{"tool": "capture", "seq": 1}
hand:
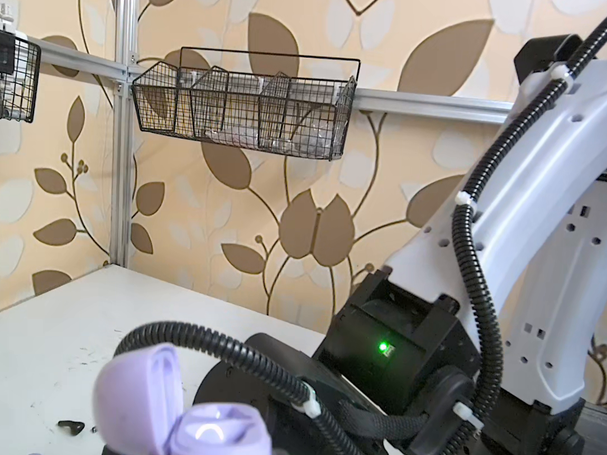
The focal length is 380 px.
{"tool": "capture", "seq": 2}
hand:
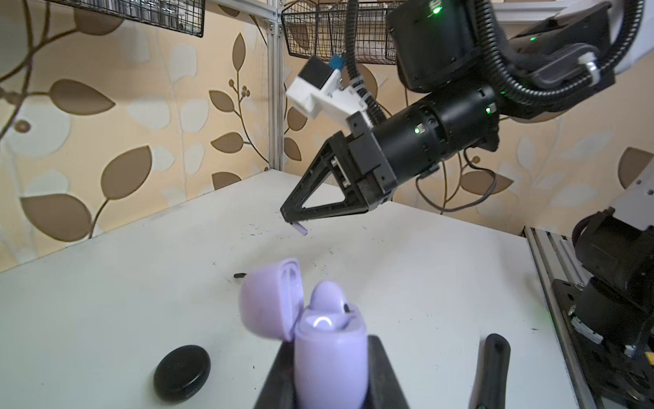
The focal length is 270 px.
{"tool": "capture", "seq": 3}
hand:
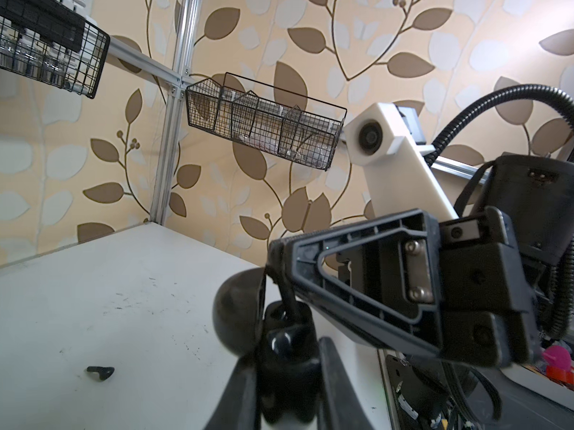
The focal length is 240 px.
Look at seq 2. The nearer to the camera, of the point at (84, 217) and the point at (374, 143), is the point at (374, 143).
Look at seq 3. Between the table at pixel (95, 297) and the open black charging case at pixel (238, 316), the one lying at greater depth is the table.
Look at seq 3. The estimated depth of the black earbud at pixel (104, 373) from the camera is 31.2 cm.
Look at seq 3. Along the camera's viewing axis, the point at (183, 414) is 30.3 cm out.
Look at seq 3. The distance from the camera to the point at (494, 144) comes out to 58.5 cm.
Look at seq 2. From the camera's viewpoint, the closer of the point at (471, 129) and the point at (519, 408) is the point at (471, 129).
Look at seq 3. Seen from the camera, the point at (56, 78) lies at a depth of 31.0 cm.
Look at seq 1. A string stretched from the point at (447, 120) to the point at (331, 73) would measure 20.7 cm.
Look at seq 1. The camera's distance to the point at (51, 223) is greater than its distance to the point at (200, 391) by 46.2 cm.
